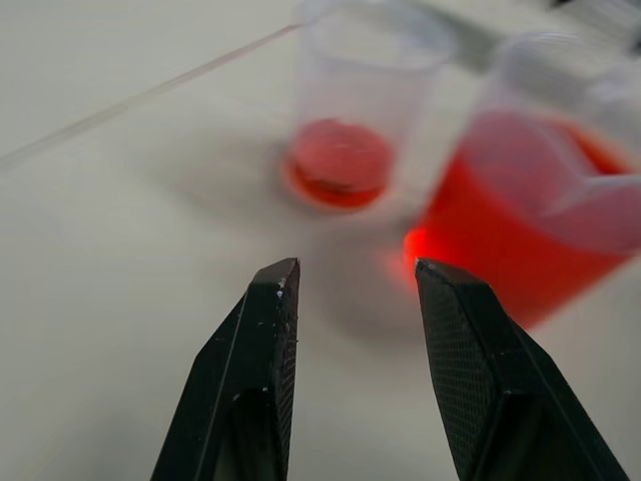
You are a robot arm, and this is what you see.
lens-to-pixel 445,420 distance: 3 in
pixel 450,316 z-depth: 3 in
line length pixel 450,316 to pixel 391,185: 7 in
larger camera distance pixel 462,338 or pixel 391,185: Pixel 391,185
Euclidean distance pixel 268,164 to pixel 445,420: 7 in
measured depth of pixel 268,164: 9 in
